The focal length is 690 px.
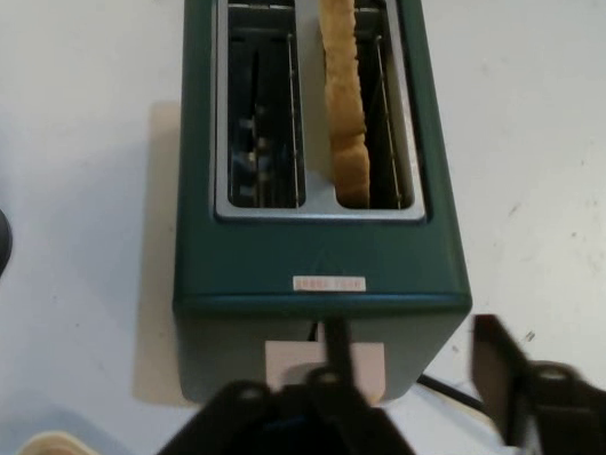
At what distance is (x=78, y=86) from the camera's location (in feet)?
1.71

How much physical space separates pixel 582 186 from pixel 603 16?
18.3 centimetres

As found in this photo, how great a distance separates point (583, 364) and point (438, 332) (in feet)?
0.63

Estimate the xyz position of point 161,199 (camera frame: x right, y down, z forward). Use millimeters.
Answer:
(-99, -20, 481)

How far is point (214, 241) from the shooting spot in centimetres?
29.1

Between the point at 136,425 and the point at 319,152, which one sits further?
the point at 136,425

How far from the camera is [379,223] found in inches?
11.90

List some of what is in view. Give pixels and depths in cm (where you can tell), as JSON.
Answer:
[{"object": "toaster", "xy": [311, 265], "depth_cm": 28.9}, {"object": "toast", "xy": [342, 95], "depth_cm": 28.1}, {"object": "lever", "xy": [364, 369]}]

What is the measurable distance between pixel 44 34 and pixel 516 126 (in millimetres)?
374

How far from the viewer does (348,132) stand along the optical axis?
0.949ft

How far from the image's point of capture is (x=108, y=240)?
18.21 inches

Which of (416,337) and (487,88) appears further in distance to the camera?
(487,88)

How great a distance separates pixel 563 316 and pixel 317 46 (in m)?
0.26

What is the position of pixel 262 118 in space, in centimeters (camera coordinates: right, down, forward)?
(-2.5, -6.9, 43.4)

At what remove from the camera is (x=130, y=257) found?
1.504ft

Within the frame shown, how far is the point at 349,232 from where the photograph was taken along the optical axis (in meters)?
0.30

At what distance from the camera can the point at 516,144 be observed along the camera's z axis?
53.4 cm

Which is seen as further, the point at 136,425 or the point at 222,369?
the point at 136,425
